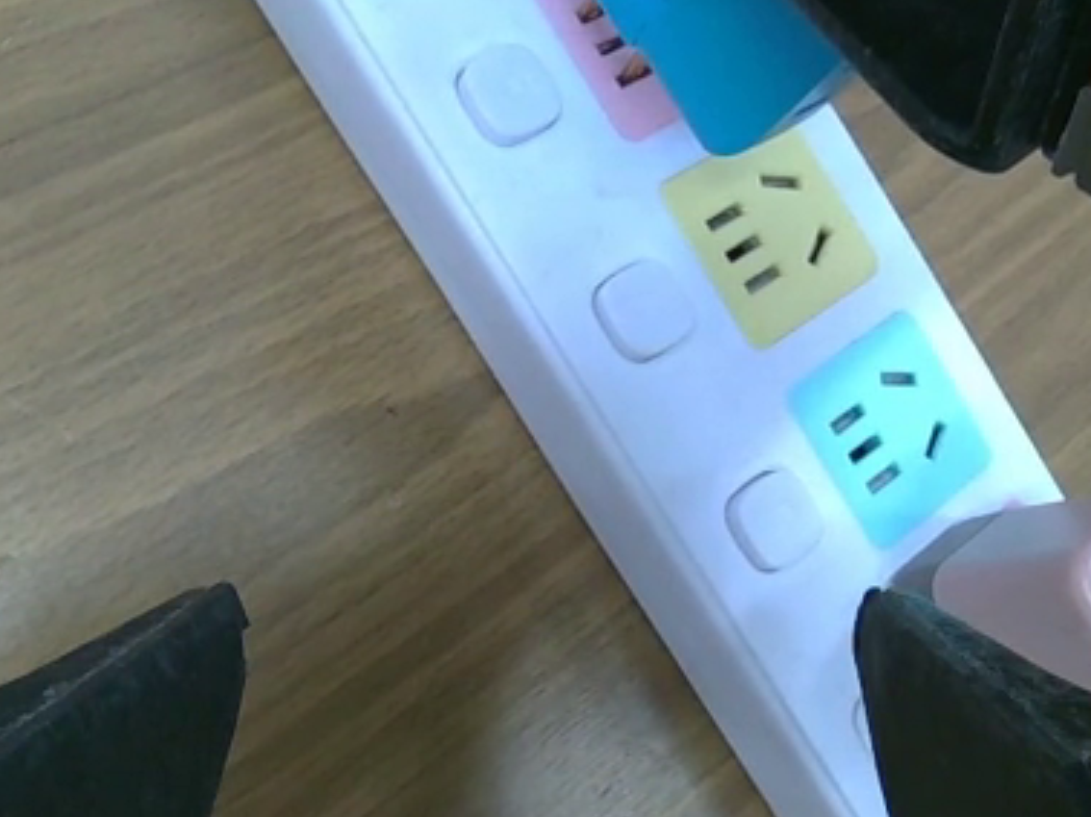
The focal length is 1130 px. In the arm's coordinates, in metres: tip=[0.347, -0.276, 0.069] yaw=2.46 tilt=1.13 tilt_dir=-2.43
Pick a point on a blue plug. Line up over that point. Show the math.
Blue plug: pixel (723, 36)
Where the gripper would land: (450, 639)
Gap right in the image ≈ 0.022 m
Gap up in the image ≈ 0.082 m
Image right, in the arm's axes = (cos(yaw), sin(yaw)) = (cos(2.46), sin(2.46)) = (-0.777, 0.630)
Image up, in the arm's axes = (-sin(yaw), cos(yaw)) = (-0.630, -0.777)
Move = gap right * image right + gap up * image up = 0.022 * (-0.777, 0.630) + 0.082 * (-0.630, -0.777) = (-0.069, -0.050) m
Goal = tip + move = (0.347, -0.276) + (-0.069, -0.050) = (0.278, -0.326) m
Length of the move = sqrt((-0.069)^2 + (-0.050)^2) = 0.085 m
Lined up to begin with (within 0.02 m)? 0.085 >= 0.02, so no
